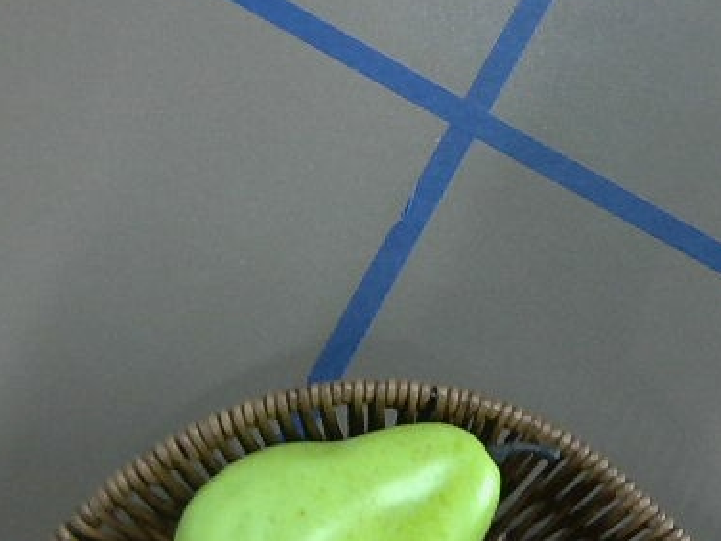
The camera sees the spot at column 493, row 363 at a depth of 30.4 centimetres.
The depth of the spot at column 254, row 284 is 30.5 centimetres.
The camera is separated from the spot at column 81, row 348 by 30.0 centimetres.
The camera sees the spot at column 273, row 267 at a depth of 30.6 centimetres.
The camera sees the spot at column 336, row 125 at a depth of 31.2 centimetres.
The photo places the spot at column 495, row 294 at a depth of 30.7 centimetres.
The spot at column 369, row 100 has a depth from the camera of 31.4 centimetres.
